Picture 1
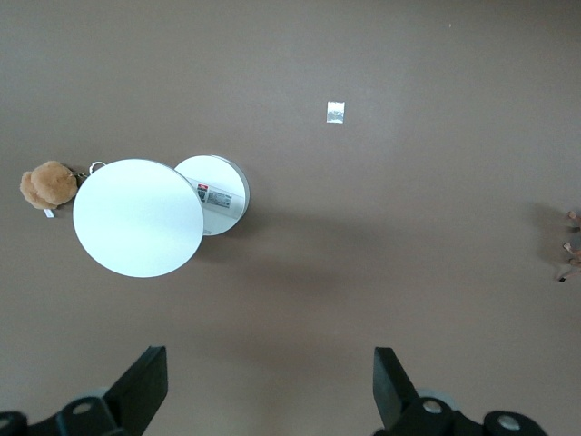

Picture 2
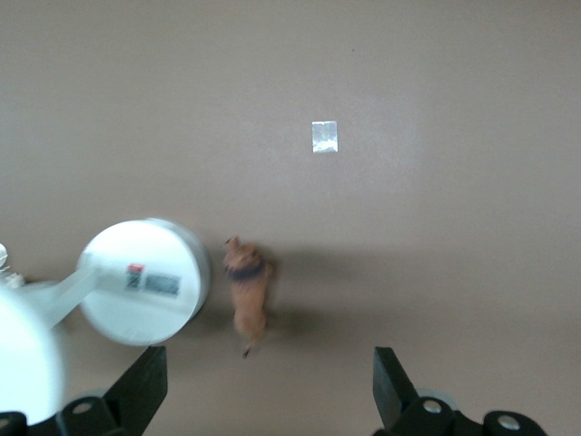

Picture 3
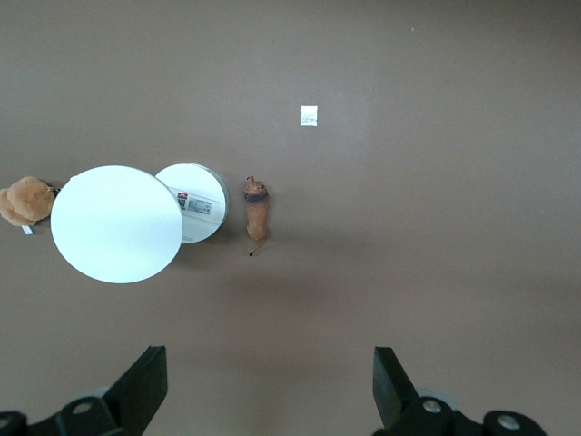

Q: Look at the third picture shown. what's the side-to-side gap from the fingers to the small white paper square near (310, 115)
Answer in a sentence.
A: Seen from the wrist camera, the small white paper square near (310, 115) is offset from the fingertips by 1.4 inches right.
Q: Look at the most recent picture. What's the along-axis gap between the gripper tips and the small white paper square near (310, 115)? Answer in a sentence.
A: Measured along the approach axis, the fingertips are short of the small white paper square near (310, 115) by 15.0 inches.
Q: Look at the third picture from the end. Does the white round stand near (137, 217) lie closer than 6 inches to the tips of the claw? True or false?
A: false
